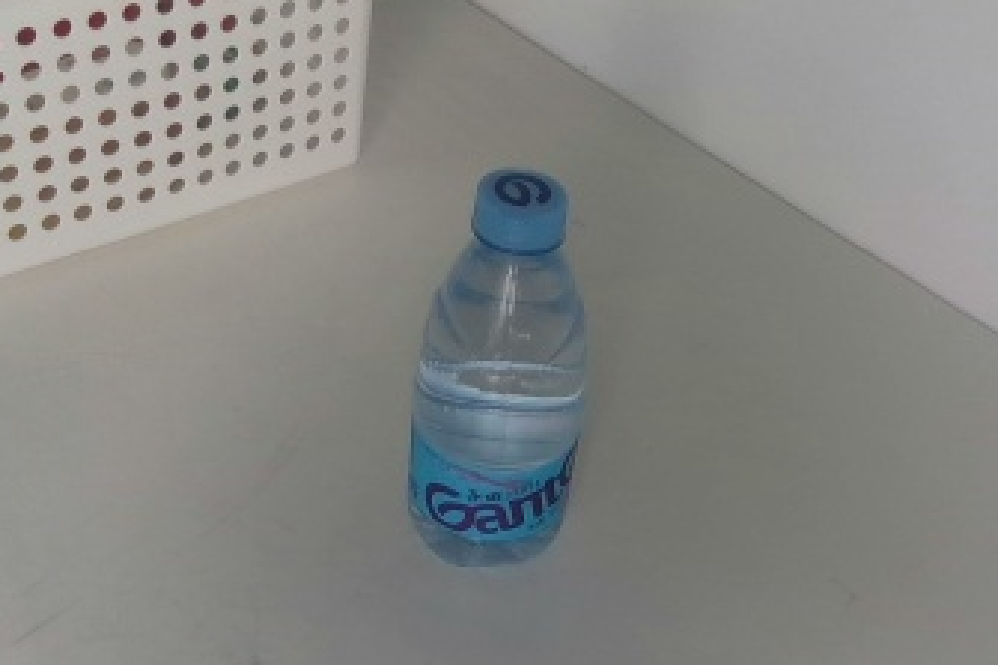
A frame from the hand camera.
Q1. Ignore everything else; how wide is the bottle? Give it in cm.
A1. 5.8

Q2. Set the gripper width for the blue cap: how wide is it? Give it in cm.
A2. 3.1

Q3. how far between the blue cap at (522, 195) and the bottle at (501, 353)
Give it in cm.
A3. 5.4

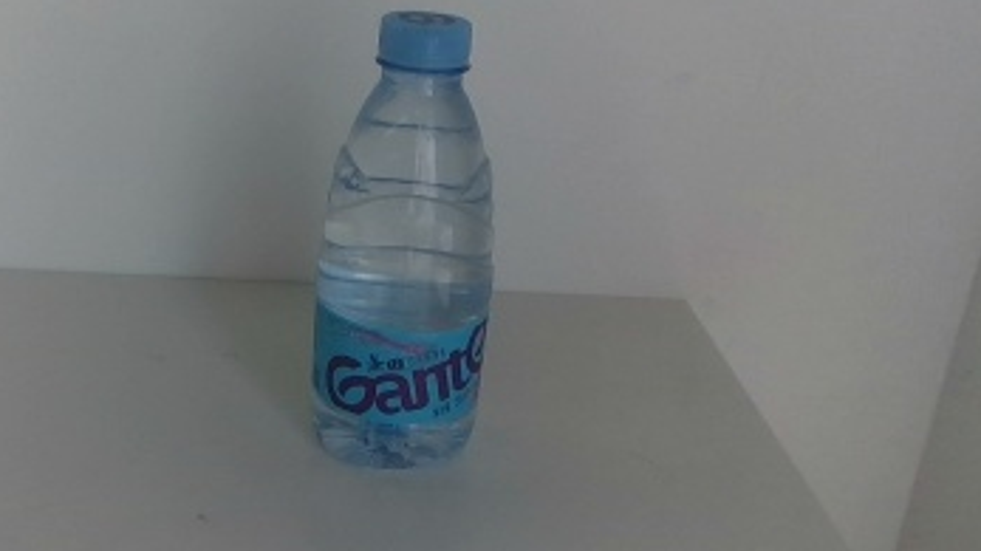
Q4. how far between the blue cap at (422, 35) and the bottle at (411, 207)
Give it in cm.
A4. 6.1

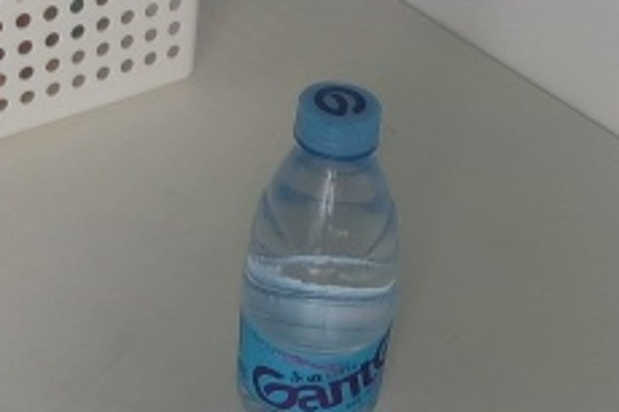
Q5. how far between the blue cap at (337, 130) and the bottle at (324, 235)
Give it in cm.
A5. 4.2

